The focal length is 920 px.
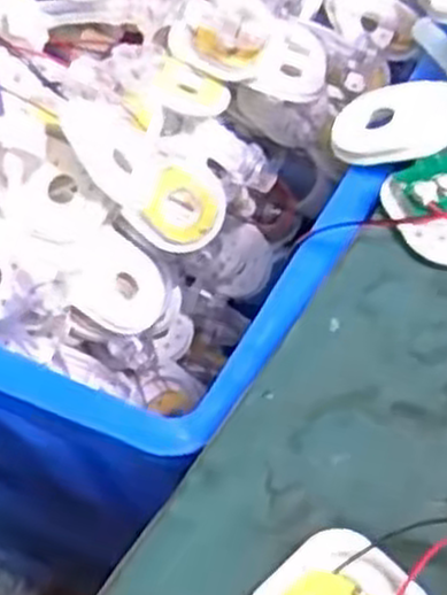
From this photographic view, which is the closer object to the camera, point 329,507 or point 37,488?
point 329,507

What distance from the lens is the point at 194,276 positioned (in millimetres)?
598

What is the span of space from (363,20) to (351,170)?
0.870ft

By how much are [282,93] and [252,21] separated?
0.050 metres

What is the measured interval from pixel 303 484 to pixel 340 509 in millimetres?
16

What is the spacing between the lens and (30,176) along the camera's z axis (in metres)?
0.460

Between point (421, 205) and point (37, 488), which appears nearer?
point (421, 205)

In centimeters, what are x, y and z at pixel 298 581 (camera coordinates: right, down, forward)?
(2.4, 9.0, 28.4)

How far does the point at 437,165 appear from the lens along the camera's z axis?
1.270 ft

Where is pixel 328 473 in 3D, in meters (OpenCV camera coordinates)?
(0.037, 0.062, 0.318)

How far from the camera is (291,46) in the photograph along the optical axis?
1.905ft

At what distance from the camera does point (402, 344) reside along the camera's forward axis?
1.146 ft

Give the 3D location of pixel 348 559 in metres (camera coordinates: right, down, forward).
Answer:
(0.040, 0.085, 0.289)

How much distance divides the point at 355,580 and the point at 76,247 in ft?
0.771

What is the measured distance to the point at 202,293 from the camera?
604 mm

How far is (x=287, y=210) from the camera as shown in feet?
2.023

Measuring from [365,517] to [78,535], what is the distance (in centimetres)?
30.6

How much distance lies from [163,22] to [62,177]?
4.07 inches

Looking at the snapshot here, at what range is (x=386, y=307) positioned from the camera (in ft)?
1.188

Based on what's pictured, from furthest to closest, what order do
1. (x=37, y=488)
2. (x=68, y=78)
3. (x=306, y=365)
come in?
(x=37, y=488) > (x=68, y=78) > (x=306, y=365)

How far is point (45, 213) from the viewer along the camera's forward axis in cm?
46.2

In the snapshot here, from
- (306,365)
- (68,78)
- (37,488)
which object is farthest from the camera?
(37,488)

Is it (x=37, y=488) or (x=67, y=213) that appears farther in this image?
(x=37, y=488)
